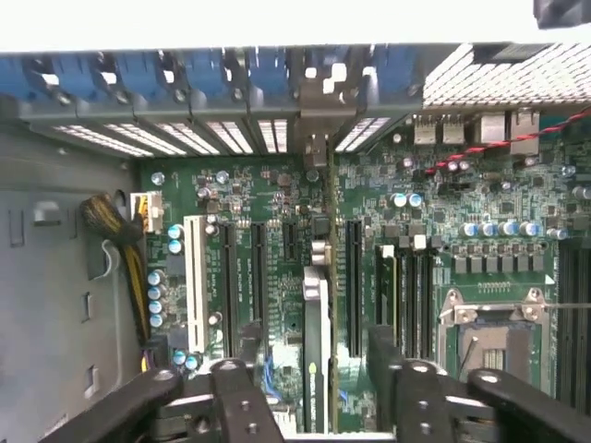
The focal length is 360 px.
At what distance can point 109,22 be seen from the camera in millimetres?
85

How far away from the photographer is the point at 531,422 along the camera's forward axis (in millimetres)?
79

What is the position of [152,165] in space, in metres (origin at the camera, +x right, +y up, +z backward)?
(-0.091, 0.039, -0.234)

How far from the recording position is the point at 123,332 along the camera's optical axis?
21.8 cm

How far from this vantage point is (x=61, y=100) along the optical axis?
0.410 ft

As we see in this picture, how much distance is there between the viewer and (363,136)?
181 millimetres

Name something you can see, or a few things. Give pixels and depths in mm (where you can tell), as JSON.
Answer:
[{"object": "motherboard", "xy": [462, 212], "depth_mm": 239}, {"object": "gpu", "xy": [316, 351]}]

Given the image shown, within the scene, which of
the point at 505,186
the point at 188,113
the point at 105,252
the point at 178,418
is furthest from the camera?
the point at 505,186

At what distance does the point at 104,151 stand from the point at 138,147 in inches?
0.76

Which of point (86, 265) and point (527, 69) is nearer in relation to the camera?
point (527, 69)

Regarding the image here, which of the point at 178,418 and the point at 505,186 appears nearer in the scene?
the point at 178,418

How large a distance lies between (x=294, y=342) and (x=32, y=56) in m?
0.201

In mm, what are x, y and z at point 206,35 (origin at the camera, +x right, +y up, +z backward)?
(-21, 45, -86)

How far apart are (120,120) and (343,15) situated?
0.092 meters

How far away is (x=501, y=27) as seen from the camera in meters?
0.086

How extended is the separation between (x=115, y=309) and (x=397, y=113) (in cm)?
18.5

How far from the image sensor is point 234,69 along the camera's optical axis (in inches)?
4.70

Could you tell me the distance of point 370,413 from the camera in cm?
24.5
